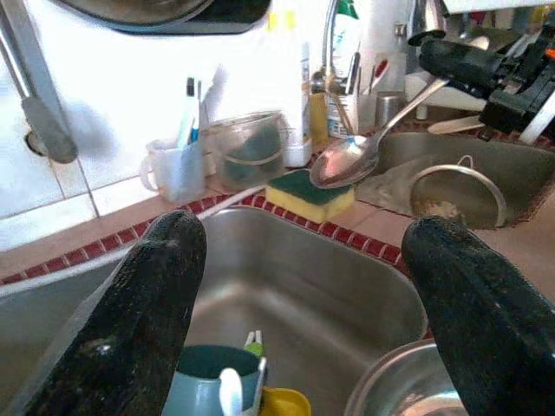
<question>Does the teal cup located at (208, 381) lie farther from the camera than pixel (42, 128)?</question>
<answer>No.</answer>
<question>Checking: how far is pixel (122, 242) from my camera right now?</question>
<answer>~406 millimetres.</answer>
<question>Which of pixel (321, 207) or pixel (205, 178) is the shorter distance from the camera?</question>
<answer>Pixel (321, 207).</answer>
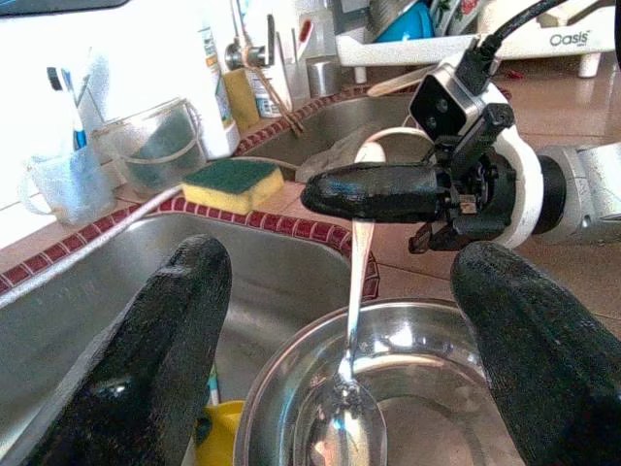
<question>Does pixel (293, 187) lie farther from the camera than the spoon located at (351, 389)?</question>
<answer>Yes.</answer>
<question>Checking: how far is pixel (406, 402) from my camera right now?</question>
<answer>~200 millimetres.</answer>
<question>Which of pixel (533, 108) or pixel (392, 324) is the shorter distance from the camera?</question>
<answer>Pixel (392, 324).</answer>
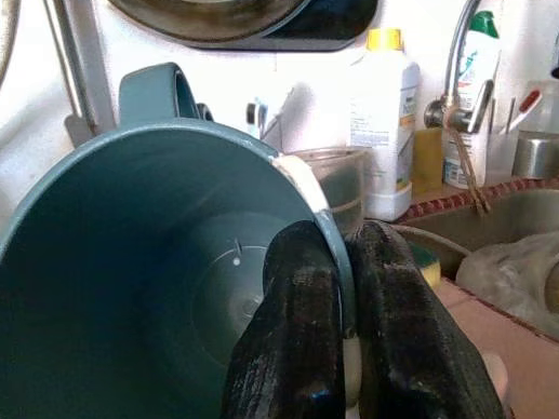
<question>Does pixel (83, 169) lie farther from the camera than the teal mug located at (130, 314)?</question>
<answer>No.</answer>
<question>Checking: how far is pixel (205, 29) from my camera right now?</question>
<answer>~424 millimetres.</answer>
<question>Which of pixel (12, 175) or pixel (129, 367) is the shorter distance from the camera?</question>
<answer>Pixel (129, 367).</answer>
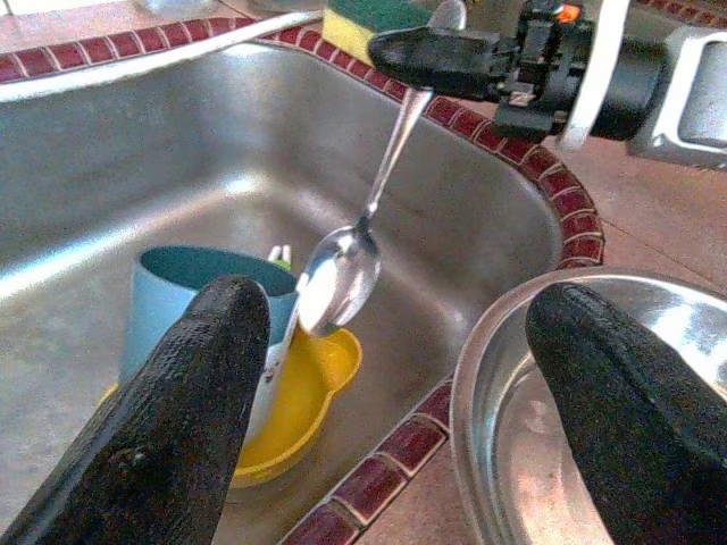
<question>Does the yellow dish located at (303, 391) lie farther from the camera than pixel (642, 445)?</question>
<answer>Yes.</answer>
<question>Checking: how far is the long-handled metal spoon located at (348, 269) from my camera right now?</question>
<answer>~258 millimetres.</answer>
<question>Which of pixel (193, 527) or pixel (685, 310) is the shorter distance from the camera?</question>
<answer>Pixel (193, 527).</answer>
